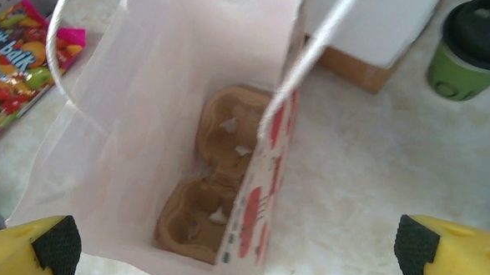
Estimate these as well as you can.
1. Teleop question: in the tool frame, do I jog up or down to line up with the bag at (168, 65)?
Move the gripper down.
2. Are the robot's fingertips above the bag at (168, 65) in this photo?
No.
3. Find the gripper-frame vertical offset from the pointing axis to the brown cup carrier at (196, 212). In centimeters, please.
The gripper should go 20.8cm down.
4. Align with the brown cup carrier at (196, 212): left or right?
That's left.
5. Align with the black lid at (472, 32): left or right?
That's right.
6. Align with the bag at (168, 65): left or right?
That's left.
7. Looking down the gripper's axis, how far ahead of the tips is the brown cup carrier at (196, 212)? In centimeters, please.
22.7cm ahead.
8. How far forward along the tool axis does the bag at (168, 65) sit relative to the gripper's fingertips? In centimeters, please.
Roughly 21.3cm ahead of the tips.
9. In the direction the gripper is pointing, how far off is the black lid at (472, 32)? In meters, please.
Approx. 0.260m.
